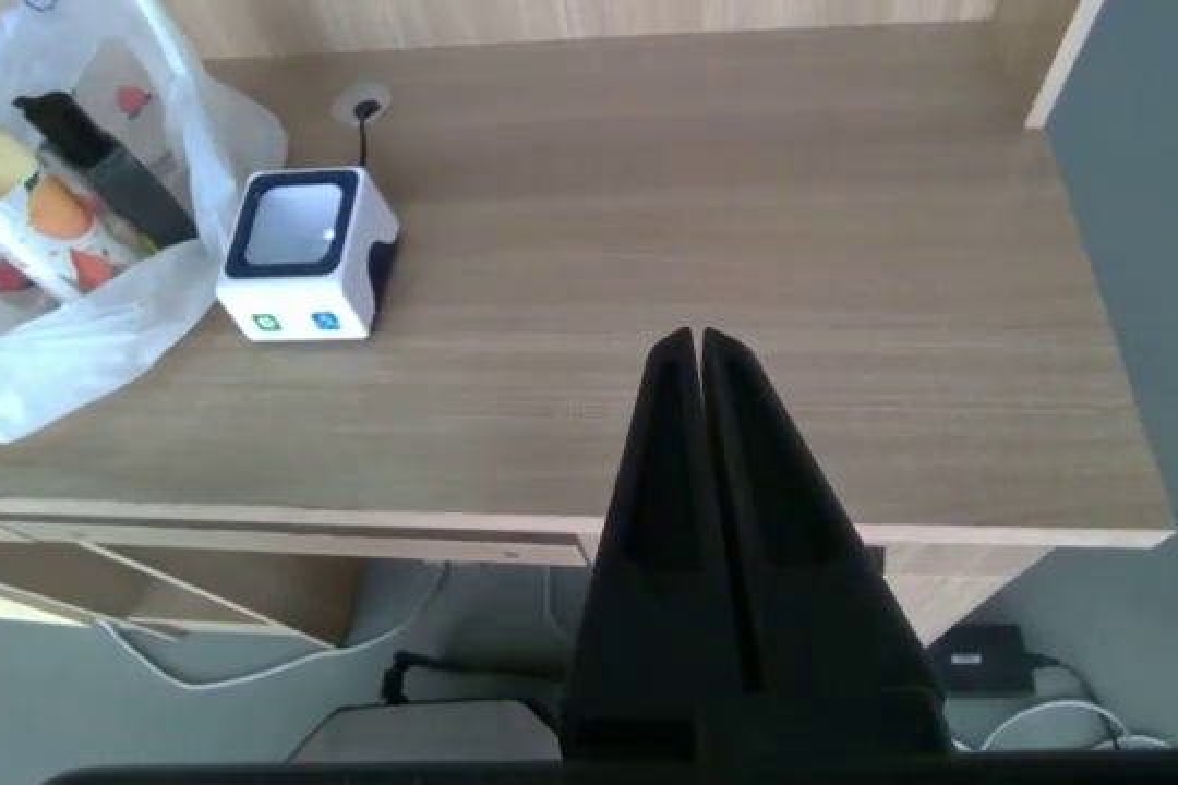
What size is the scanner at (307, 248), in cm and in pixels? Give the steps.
Physical span ≈ 12.3 cm
Edge pixels: (307, 168), (307, 341)
Span in pixels = 341 − 168 = 173 px
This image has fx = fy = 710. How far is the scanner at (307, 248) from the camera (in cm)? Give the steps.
Distance = focal length × physical span / span in pixels = 710 × 12.3 / 173 = 50.5 cm
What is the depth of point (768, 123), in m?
0.57
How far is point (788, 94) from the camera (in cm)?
59.2
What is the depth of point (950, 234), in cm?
49.6
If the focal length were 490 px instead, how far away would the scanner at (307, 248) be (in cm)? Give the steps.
Distance = focal length × physical span / span in pixels = 490 × 12.3 / 173 = 34.8 cm
